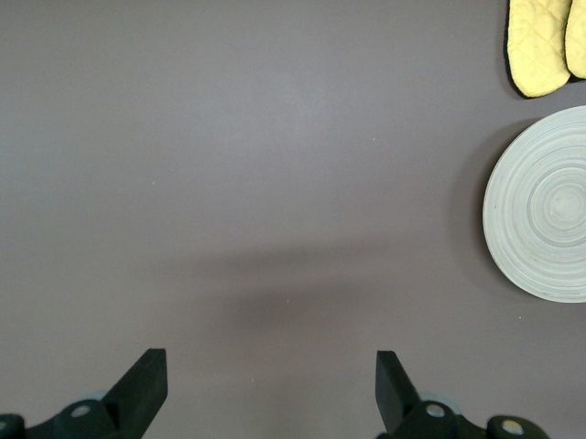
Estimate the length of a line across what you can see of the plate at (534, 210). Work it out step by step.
True size ≈ 26.0 cm
Edges: (534, 123), (534, 294)
Apparent size = 294 − 123 = 171 px
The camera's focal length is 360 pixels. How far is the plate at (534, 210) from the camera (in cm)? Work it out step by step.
Distance = focal length × true size ÷ apparent size = 360 × 26.0 ÷ 171 = 54.7 cm
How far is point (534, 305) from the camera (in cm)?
58.5
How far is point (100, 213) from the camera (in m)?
0.55
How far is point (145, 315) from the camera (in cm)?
57.2
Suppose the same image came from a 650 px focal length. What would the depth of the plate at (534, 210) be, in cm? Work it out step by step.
Distance = focal length × true size ÷ apparent size = 650 × 26.0 ÷ 171 = 98.8 cm
